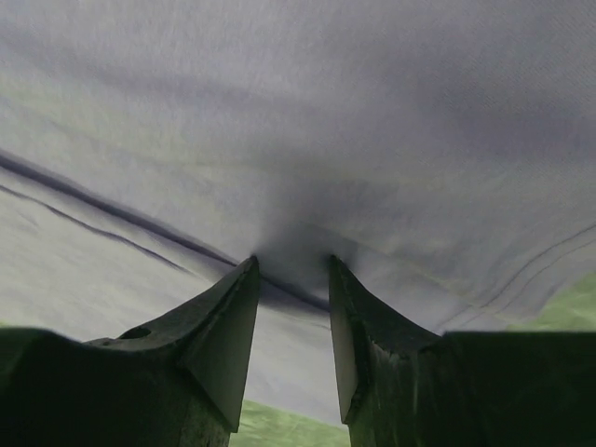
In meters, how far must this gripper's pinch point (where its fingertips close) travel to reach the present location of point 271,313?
0.032

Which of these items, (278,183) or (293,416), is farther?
(293,416)

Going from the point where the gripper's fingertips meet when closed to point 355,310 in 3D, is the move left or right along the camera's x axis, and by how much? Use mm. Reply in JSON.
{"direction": "right", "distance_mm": 18}

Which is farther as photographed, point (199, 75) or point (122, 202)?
point (122, 202)

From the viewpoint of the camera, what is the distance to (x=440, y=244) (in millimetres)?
132

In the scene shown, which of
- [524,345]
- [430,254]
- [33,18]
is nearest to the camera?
[524,345]

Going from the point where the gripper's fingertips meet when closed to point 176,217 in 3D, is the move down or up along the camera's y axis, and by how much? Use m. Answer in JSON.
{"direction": "up", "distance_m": 0.020}

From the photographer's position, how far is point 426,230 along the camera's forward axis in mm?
129

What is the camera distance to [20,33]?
95 mm

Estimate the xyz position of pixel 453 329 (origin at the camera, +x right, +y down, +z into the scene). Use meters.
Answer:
(0.070, 0.051, 0.173)

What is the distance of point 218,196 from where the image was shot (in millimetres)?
127

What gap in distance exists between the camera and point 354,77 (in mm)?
98

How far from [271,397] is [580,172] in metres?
0.199

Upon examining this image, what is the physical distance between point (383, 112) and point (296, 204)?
0.043 meters

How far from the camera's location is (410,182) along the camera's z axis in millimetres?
118

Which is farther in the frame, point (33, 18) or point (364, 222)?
point (364, 222)

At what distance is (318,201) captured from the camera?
126 millimetres

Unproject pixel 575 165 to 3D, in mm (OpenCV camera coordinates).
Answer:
(83, -17, 110)

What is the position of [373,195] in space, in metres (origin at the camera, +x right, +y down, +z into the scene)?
(0.023, -0.009, 0.122)

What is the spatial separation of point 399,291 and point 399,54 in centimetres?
9.5

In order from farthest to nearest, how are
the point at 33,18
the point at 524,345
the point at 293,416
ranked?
the point at 293,416, the point at 33,18, the point at 524,345

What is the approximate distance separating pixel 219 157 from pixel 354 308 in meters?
0.063

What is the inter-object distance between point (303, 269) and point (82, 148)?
0.089 meters

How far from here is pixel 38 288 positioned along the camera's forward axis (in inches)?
6.59

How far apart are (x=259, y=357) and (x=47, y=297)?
107mm

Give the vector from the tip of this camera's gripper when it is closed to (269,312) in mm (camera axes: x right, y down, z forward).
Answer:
(-11, 23, 18)

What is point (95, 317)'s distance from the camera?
180 mm
